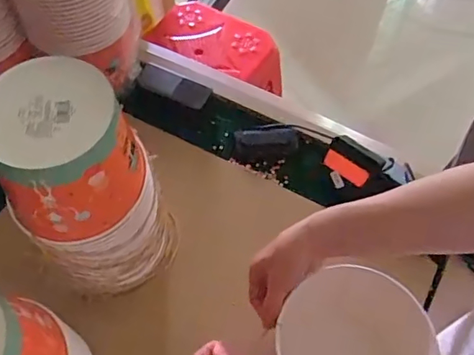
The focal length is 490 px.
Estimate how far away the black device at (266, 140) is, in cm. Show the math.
Opposite edges: (234, 141), (298, 141)
True size ≈ 10.3 cm
Apparent size = 298 - 234 = 64 px
Depth = focal length · true size / apparent size = 490 · 10.3 / 64 = 78.9 cm
